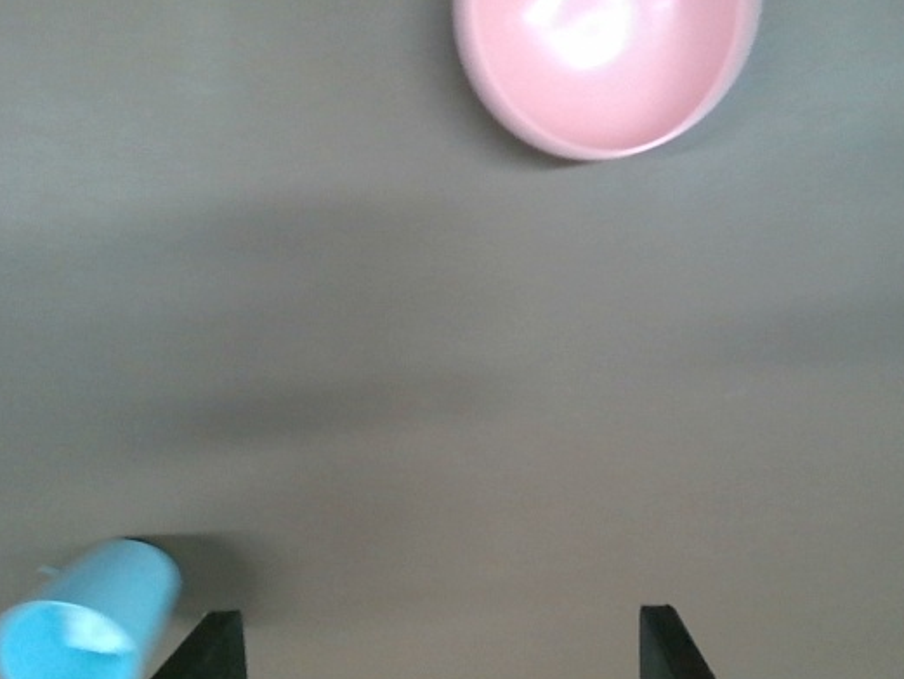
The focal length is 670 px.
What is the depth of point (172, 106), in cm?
36.4
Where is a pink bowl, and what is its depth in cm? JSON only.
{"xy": [596, 54], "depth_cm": 35.1}
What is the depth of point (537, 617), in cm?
47.0
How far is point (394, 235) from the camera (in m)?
0.387
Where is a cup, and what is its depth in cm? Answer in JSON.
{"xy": [75, 645], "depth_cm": 39.9}
